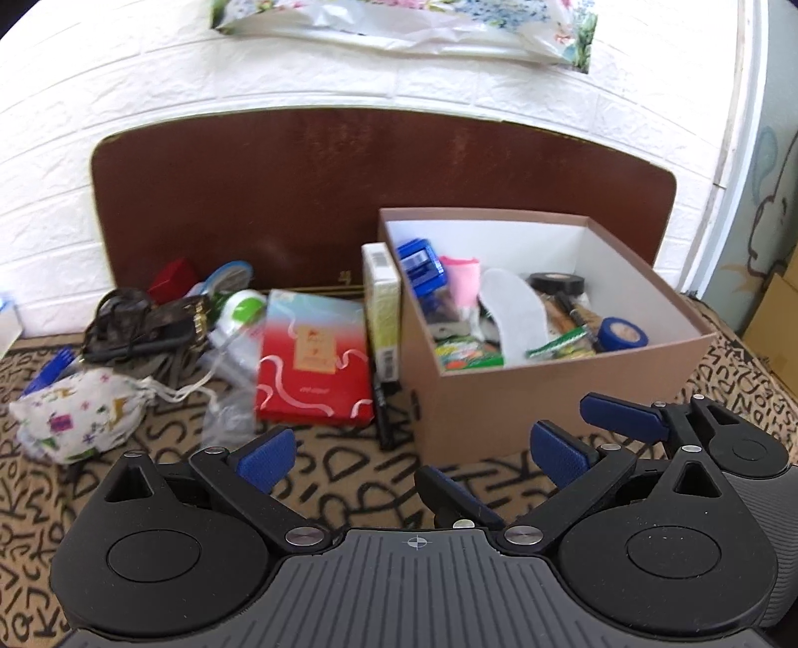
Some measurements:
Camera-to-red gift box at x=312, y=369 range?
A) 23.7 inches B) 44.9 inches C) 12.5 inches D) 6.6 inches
C
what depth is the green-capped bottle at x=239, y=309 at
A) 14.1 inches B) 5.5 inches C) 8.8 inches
A
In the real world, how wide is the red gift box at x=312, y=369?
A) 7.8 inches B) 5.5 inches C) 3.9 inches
C
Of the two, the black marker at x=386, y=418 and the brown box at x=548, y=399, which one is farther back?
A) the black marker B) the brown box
A
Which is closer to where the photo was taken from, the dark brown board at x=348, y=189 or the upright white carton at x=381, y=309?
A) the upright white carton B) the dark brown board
A
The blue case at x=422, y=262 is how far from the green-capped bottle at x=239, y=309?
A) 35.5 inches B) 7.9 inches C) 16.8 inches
B
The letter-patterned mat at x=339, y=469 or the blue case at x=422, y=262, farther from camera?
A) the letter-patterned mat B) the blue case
B
